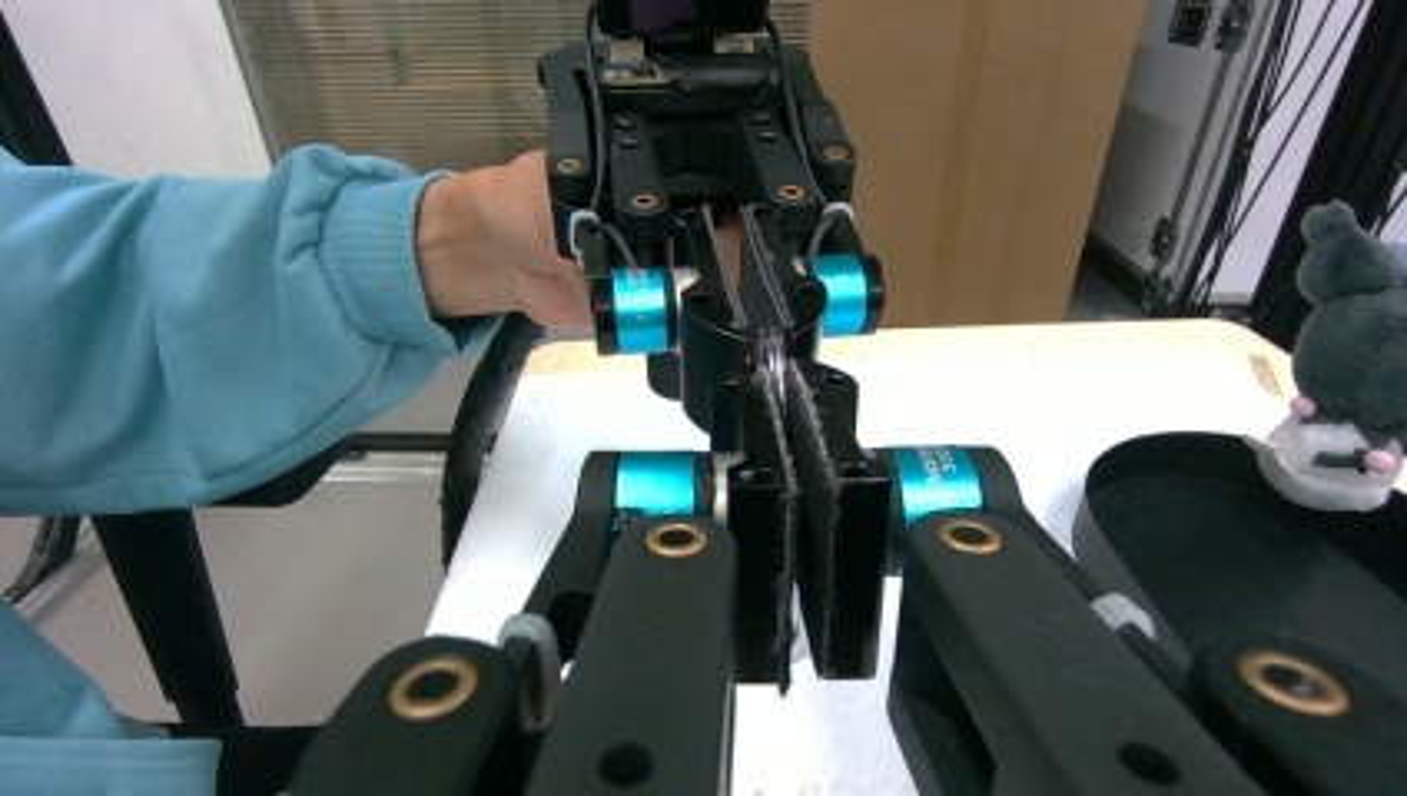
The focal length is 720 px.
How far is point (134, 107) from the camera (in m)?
1.912
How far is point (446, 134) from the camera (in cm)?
205.7
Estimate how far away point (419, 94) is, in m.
1.997
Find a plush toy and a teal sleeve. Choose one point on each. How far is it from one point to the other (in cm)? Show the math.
Plush toy: at (1332, 459), depth ≈ 31.1 cm
Teal sleeve: at (220, 330), depth ≈ 30.3 cm
Difference in the image plane ≈ 48.1 cm
Depth difference = 31.1 - 30.3 = 0.8 cm
Total distance = sqrt(difference in the image plane^2 + depth difference^2) = sqrt(48.1^2 + 0.8^2) = 48.1 cm
